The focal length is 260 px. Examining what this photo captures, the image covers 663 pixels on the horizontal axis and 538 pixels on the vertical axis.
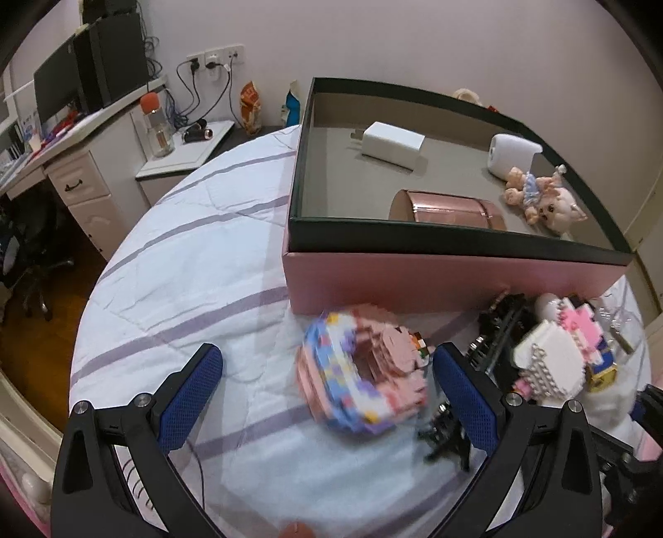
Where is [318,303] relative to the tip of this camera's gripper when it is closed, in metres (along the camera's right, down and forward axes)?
(-0.003, -0.021, -0.016)

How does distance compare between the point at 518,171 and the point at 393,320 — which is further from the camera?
the point at 518,171

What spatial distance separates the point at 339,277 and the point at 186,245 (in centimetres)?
10.5

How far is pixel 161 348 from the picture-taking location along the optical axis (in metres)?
0.10

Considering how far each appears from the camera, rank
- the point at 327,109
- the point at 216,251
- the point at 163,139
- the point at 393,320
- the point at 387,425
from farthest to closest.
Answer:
the point at 163,139, the point at 327,109, the point at 216,251, the point at 393,320, the point at 387,425

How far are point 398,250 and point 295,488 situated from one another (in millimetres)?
104

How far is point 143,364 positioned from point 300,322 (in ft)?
0.28

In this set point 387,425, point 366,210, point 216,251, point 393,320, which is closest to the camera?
point 387,425

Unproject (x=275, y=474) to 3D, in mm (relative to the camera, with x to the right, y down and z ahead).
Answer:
(-20, 82, 78)

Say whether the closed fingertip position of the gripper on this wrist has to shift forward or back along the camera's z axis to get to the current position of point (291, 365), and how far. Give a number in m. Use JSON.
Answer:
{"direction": "back", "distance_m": 0.022}

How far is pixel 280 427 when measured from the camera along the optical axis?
0.09 meters

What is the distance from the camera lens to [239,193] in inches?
6.93

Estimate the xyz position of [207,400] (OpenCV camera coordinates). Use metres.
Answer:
(-0.052, 0.057, 0.094)

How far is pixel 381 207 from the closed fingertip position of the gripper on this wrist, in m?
0.10

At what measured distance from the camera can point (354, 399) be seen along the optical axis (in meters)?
0.08

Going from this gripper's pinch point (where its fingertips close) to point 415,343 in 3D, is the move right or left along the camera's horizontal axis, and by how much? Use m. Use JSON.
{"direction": "right", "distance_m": 0.037}

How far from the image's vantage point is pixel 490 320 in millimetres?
107

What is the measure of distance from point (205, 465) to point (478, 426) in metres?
0.11

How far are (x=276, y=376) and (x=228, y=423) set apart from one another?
0.101ft

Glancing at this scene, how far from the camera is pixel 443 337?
0.383 feet

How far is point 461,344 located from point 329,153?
186 mm

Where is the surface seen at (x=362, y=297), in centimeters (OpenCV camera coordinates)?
(1.6, 1.1, 11.1)

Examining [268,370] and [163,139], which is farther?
[163,139]

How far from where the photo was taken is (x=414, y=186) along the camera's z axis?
0.612 feet

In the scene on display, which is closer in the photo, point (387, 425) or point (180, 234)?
point (387, 425)

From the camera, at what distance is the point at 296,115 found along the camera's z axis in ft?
2.64

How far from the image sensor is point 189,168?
0.71 metres
